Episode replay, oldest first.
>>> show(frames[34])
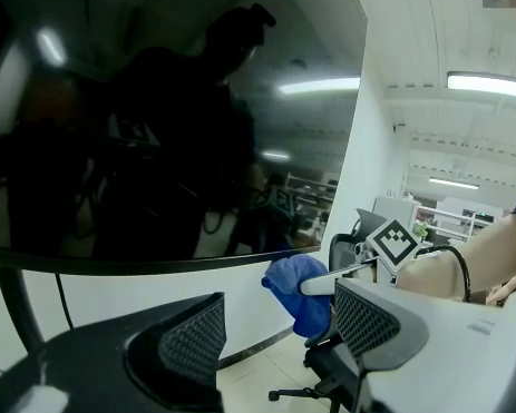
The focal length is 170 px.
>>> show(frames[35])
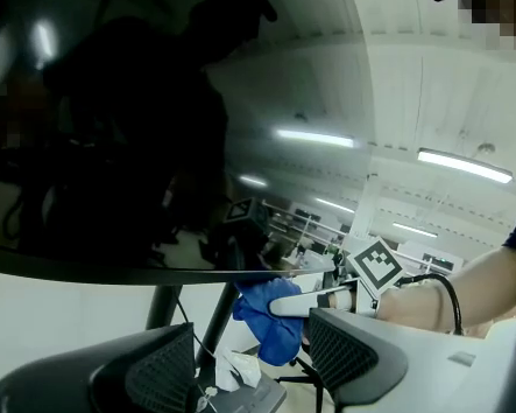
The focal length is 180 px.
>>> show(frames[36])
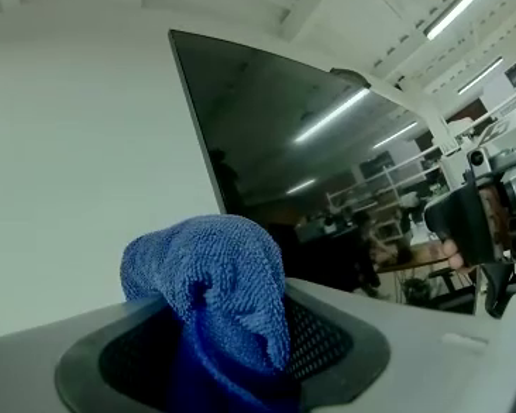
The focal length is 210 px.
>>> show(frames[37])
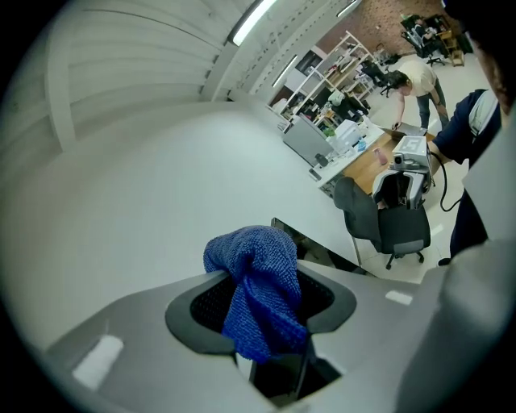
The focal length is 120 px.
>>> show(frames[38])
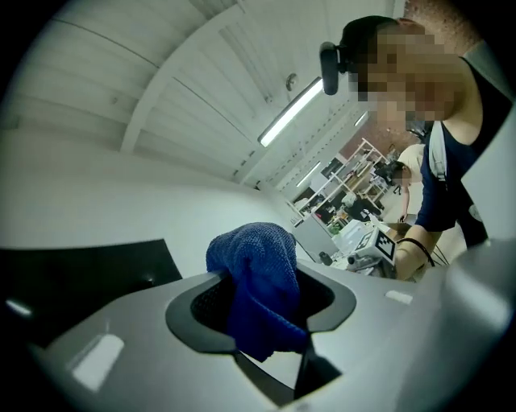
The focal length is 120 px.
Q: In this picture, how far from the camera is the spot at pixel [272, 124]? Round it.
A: 120 cm
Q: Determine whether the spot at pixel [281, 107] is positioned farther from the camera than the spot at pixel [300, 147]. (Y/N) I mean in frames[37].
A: Y
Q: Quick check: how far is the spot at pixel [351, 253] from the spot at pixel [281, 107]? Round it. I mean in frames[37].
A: 454 cm
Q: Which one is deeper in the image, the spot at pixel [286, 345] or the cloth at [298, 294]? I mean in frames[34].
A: the spot at pixel [286, 345]
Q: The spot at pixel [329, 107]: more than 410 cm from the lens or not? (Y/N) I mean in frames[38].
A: N
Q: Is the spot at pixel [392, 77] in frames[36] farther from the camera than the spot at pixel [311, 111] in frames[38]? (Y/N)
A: Y
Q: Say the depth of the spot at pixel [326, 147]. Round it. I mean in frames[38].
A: 417 cm
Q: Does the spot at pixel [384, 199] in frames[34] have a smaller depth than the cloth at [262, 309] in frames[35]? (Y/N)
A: N
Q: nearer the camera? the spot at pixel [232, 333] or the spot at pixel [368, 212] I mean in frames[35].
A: the spot at pixel [232, 333]
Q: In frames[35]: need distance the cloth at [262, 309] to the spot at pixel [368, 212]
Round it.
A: 358 cm
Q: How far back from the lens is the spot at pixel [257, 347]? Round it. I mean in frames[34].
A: 95 cm
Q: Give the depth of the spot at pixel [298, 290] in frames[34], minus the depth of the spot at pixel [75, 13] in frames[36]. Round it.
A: -28 cm
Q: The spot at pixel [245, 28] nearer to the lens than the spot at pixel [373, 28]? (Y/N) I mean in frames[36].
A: Y
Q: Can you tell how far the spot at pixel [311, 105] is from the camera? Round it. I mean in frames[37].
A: 305 cm
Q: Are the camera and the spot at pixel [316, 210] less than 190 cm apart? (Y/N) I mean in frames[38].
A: N
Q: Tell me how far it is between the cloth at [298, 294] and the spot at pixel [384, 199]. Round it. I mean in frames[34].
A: 225 cm
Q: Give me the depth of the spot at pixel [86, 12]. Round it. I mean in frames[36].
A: 55 cm
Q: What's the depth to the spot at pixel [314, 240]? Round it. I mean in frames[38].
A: 186 cm
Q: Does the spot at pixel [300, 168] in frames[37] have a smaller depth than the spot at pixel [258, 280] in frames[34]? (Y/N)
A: N
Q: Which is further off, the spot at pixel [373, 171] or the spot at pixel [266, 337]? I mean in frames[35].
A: the spot at pixel [373, 171]
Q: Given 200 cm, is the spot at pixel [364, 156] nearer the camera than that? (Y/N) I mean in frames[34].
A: Y
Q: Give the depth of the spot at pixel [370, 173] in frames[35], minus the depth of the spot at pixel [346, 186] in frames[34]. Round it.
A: 193 cm
